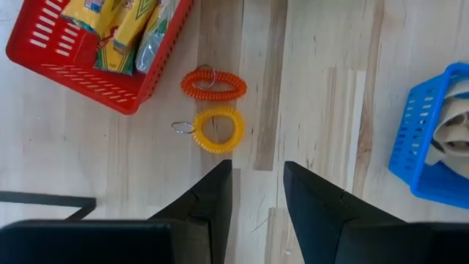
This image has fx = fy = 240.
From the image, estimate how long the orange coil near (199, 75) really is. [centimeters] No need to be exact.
7
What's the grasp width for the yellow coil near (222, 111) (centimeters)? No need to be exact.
5
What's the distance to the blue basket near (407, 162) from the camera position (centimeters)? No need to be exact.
21
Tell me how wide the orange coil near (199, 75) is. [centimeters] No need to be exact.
3
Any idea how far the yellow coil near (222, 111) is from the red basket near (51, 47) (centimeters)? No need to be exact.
17
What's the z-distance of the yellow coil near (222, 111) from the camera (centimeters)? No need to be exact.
25
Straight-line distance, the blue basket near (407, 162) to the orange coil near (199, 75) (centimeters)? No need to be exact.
21
